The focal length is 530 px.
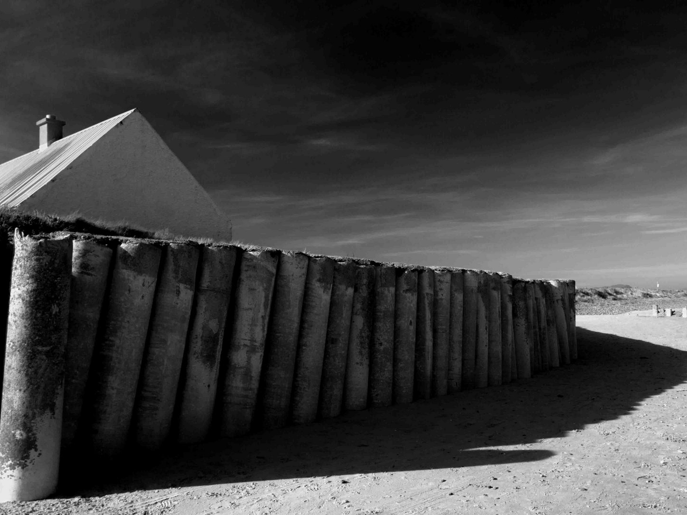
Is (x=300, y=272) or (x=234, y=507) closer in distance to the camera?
(x=234, y=507)

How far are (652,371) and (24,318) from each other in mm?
10240

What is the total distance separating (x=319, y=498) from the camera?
4.06 meters

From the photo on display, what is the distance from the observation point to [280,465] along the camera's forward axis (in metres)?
4.77

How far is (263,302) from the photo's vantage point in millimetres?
5554

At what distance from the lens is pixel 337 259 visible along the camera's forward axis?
22.6 ft

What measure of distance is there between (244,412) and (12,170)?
13890 mm

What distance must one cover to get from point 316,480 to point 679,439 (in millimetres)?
3958

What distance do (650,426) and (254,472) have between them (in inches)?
181

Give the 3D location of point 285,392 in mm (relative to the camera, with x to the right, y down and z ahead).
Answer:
(-629, 1462, 5769)

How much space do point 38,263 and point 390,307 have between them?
13.2ft

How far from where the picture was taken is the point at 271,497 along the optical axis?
410 centimetres

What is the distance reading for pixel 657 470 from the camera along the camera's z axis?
4.60 metres

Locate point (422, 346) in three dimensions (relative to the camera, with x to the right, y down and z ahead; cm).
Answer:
(110, 124, 731)

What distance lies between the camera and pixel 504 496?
13.3ft

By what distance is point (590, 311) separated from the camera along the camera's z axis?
1145 inches

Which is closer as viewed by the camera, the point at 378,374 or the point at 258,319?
the point at 258,319

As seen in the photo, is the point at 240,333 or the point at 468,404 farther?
the point at 468,404

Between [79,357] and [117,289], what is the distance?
2.08ft

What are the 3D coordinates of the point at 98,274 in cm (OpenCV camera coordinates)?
(-210, 15, 464)

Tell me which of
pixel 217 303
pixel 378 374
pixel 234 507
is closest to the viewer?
pixel 234 507

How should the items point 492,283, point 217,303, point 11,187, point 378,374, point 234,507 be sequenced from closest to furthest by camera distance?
point 234,507 < point 217,303 < point 378,374 < point 492,283 < point 11,187

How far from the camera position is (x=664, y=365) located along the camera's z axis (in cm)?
1038
